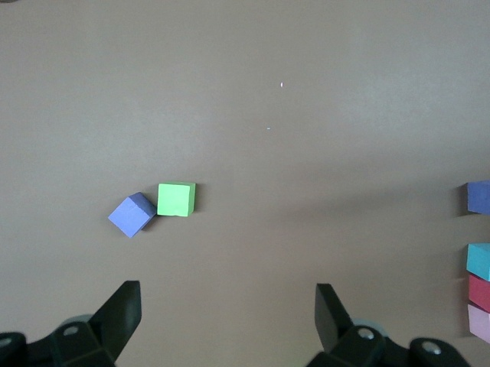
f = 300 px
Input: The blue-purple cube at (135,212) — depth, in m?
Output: 0.571 meters.
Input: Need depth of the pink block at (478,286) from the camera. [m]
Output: 0.636 meters.
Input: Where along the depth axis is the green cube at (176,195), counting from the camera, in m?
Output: 0.568 meters.
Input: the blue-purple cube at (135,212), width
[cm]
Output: 7.7 centimeters.
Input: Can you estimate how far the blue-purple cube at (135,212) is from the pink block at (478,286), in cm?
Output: 73.9 centimeters.
